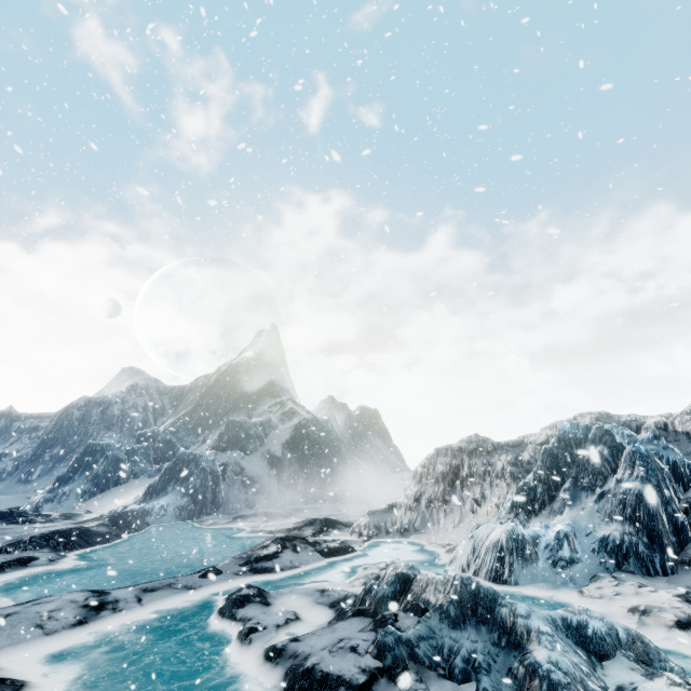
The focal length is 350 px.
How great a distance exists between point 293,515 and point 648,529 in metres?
22.8

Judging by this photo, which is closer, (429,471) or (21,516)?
(429,471)

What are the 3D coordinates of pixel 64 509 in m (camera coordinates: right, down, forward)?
(-26.71, 15.53, 32.81)

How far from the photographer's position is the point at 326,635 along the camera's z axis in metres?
6.46

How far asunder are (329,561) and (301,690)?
9.03m

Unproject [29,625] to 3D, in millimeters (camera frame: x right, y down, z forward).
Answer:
(-6895, 6117, 7543)

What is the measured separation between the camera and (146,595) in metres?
9.54

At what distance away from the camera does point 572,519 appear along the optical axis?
1230cm

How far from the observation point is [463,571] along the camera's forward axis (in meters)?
11.1

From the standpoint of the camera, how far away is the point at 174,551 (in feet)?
58.3

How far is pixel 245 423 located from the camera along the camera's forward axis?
4325cm

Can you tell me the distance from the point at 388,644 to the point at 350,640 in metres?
0.79

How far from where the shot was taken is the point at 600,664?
5.37m

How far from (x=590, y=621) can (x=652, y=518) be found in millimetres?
7758

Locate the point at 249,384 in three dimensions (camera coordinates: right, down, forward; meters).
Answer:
(-16.97, 7.00, 61.38)

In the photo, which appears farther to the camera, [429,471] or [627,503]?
[429,471]

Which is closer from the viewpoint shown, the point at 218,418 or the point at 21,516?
the point at 21,516

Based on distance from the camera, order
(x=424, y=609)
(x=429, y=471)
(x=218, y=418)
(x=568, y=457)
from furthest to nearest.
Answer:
(x=218, y=418) → (x=429, y=471) → (x=568, y=457) → (x=424, y=609)

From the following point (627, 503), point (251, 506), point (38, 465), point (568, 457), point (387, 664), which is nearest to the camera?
point (387, 664)

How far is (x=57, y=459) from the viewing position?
228 ft

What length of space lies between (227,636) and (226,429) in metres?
36.4

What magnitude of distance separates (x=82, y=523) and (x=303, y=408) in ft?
107

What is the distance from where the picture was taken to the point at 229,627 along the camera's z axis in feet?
25.4
